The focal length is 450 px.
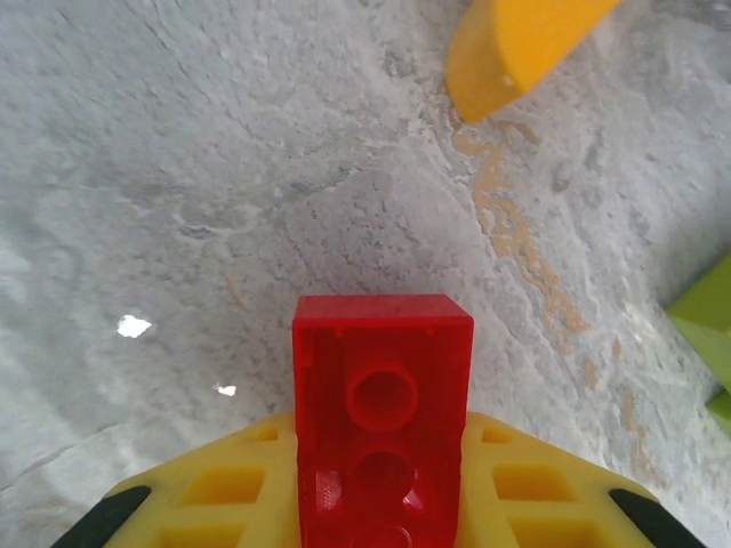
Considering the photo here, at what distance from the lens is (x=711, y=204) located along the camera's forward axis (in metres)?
0.113

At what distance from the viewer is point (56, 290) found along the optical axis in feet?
0.333

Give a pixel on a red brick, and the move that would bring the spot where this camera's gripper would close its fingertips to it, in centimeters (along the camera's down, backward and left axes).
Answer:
(383, 377), offset (-1.6, 1.1, -0.1)

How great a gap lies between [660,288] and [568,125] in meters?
0.049

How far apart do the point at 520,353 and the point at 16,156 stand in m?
0.125

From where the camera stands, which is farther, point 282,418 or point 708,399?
point 708,399

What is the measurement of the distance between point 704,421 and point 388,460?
0.097 metres

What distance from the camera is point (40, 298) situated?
10.1cm

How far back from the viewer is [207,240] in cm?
10.3

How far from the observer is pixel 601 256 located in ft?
0.369

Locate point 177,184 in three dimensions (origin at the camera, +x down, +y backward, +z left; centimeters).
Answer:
(-2.0, -10.1, 4.4)

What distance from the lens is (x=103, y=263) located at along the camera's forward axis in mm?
102

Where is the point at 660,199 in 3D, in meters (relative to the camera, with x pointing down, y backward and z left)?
(-0.019, -0.112, -0.073)

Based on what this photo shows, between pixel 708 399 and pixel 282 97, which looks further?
pixel 708 399

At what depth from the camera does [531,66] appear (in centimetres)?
7.4

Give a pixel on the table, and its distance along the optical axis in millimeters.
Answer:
[171, 171], 100 millimeters

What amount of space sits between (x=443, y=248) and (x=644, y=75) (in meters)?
0.064

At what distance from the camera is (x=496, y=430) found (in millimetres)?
81
